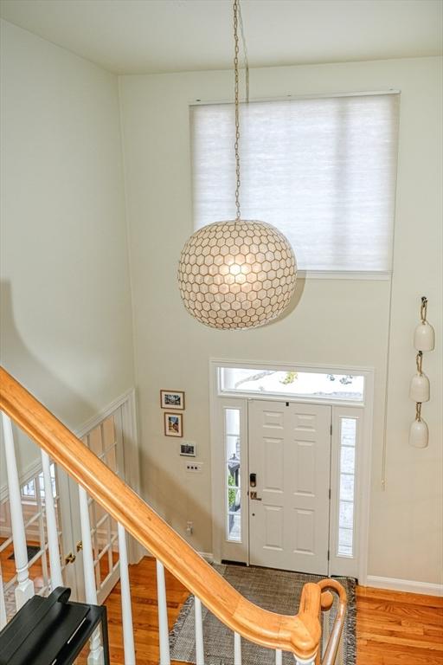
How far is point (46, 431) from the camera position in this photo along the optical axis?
1.42 m

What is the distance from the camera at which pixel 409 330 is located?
5414 mm

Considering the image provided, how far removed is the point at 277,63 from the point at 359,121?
875mm

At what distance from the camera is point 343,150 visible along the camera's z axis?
5.21 metres

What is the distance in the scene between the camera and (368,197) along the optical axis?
17.2 feet

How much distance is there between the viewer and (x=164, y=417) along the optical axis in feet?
20.5

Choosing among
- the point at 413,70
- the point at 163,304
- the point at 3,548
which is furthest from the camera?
the point at 163,304

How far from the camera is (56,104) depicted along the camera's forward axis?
4492 mm

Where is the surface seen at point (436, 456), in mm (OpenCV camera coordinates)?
(2052, 1185, 5566)

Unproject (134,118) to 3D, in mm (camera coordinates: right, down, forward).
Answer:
(-836, -2058, 5605)

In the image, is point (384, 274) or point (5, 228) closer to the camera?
point (5, 228)

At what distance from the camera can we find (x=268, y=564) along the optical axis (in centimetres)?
630

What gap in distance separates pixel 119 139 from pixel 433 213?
9.86ft

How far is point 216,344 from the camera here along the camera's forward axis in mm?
5945

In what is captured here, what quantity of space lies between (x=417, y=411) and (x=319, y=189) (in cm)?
226

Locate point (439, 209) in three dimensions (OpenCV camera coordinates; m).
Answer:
(1.91, -1.08, 5.11)

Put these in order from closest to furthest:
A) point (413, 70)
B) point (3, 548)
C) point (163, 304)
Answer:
point (3, 548) < point (413, 70) < point (163, 304)

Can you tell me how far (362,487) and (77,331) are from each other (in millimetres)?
3165

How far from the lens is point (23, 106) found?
4078 mm

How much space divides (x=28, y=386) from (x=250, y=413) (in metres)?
2.53

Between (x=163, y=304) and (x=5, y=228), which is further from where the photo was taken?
(x=163, y=304)

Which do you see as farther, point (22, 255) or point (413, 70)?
point (413, 70)

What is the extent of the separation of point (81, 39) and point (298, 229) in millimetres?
2406
